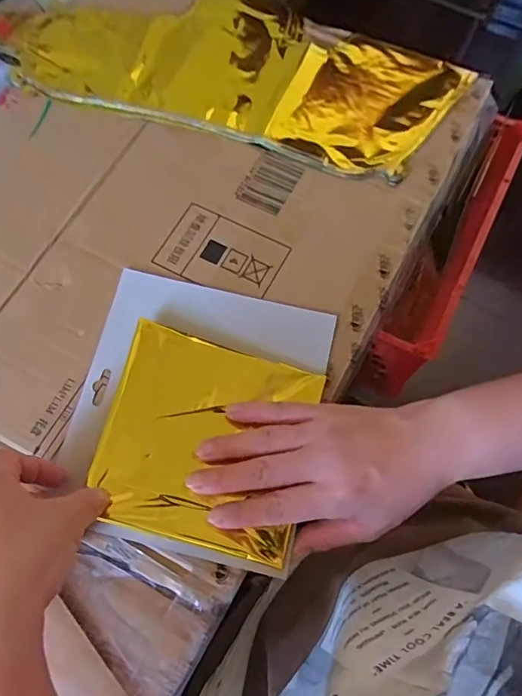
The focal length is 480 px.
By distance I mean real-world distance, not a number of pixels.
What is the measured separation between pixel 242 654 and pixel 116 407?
0.806 ft

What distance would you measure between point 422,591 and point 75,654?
225mm

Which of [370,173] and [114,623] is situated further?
[370,173]

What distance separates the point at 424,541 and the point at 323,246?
0.289 m

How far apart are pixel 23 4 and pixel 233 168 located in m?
0.288

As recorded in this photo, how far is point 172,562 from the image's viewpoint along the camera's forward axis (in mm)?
282

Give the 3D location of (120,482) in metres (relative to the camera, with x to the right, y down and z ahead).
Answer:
(-0.093, 0.091, 0.293)

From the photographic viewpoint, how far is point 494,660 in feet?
0.619

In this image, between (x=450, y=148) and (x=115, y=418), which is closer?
(x=115, y=418)

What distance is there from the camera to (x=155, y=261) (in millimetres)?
384

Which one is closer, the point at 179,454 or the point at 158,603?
the point at 158,603

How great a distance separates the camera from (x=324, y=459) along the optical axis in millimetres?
281

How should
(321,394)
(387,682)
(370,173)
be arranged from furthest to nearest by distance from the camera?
(370,173) > (321,394) > (387,682)

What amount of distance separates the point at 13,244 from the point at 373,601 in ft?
1.227

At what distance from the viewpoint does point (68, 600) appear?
26.3 cm

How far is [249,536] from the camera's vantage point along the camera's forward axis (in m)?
0.291

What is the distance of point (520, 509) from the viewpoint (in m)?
0.455

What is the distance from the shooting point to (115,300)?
0.364 metres

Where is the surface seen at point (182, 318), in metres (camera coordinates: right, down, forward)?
(-0.062, -0.015, 0.362)

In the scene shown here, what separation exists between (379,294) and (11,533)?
305mm

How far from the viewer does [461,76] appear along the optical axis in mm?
511

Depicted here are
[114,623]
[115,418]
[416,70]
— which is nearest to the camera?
[114,623]

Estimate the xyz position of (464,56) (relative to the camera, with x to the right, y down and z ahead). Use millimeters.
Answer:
(728, -1035, 2148)
